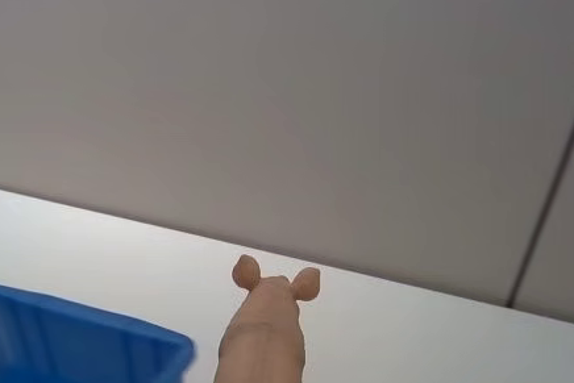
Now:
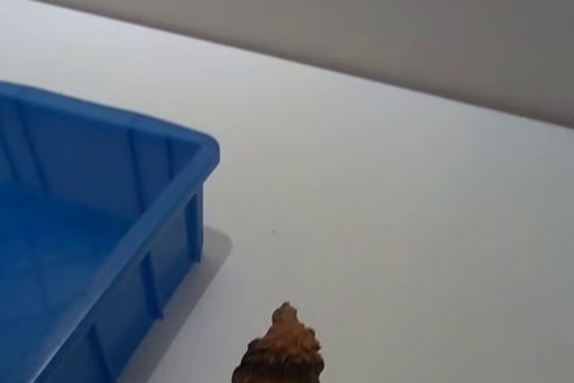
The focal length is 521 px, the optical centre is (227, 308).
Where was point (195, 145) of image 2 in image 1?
[177, 345]
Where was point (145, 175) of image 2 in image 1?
[137, 365]
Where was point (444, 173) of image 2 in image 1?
[394, 349]
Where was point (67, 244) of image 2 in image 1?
out of view
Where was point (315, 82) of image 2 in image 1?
[285, 270]
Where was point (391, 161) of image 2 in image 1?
[349, 339]
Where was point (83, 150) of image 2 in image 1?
[87, 345]
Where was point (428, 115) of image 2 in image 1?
[380, 297]
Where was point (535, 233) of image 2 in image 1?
out of view
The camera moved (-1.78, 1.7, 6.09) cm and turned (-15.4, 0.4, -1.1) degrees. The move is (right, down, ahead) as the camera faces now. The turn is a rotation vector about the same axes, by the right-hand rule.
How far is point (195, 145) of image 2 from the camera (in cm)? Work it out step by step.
In image 1: (177, 345)
Lens distortion: small
Without the rotation = (177, 345) rotated by (15.4, -0.4, 1.1) degrees = (173, 202)
Parallax in y = 202 - 145 = 57 px
Pixels from centre = 202 - 308 = -106 px
Depth = (focal length * move down - pixels from centre * move ahead) / parallax = (521 * 1.7 - (-106) * 6.09) / 57 = (885.7 - (-645.54)) / 57 = 1531.24 / 57 = 26.9 cm
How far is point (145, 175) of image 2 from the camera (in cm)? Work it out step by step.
In image 1: (137, 365)
Lens distortion: small
Without the rotation = (137, 365) rotated by (15.4, -0.4, 1.1) degrees = (133, 222)
Parallax in y = 222 - 175 = 47 px
Pixels from centre = 222 - 308 = -86 px
Depth = (focal length * move down - pixels from centre * move ahead) / parallax = (521 * 1.7 - (-86) * 6.09) / 47 = (885.7 - (-523.74)) / 47 = 1409.44 / 47 = 30.0 cm
